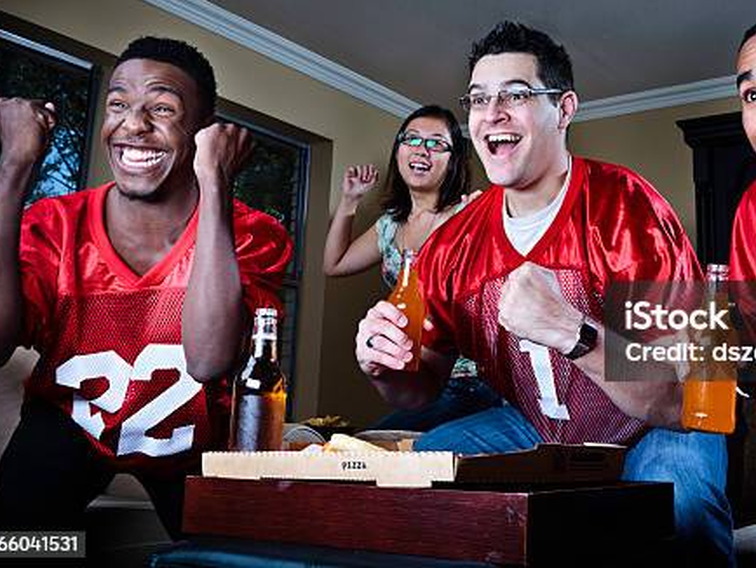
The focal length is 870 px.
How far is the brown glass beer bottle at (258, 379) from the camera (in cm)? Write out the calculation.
Edge pixels: (265, 307), (256, 451)
Actual size ≈ 26.4 cm
Size in pixels = √((265 − 256)² + (451 − 307)²) = 144 px
Depth = focal length × actual size / size in pixels = 870 × 26.4 / 144 = 159.5 cm
